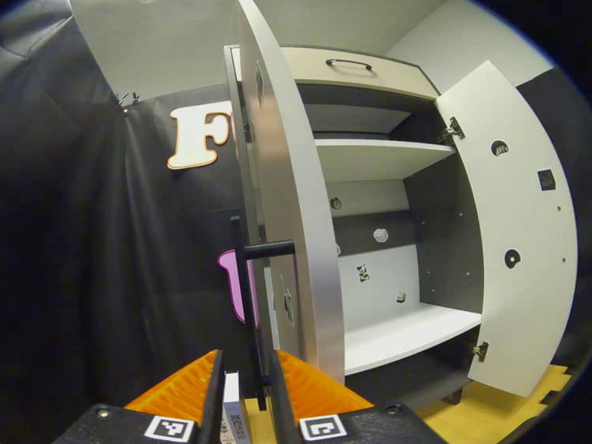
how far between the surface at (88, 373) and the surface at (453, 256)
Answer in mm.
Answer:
Roughly 892 mm
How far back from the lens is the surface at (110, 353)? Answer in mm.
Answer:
Roughly 404 mm
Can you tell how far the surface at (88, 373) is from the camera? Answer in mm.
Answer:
Roughly 295 mm
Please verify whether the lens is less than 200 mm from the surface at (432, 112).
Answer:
No
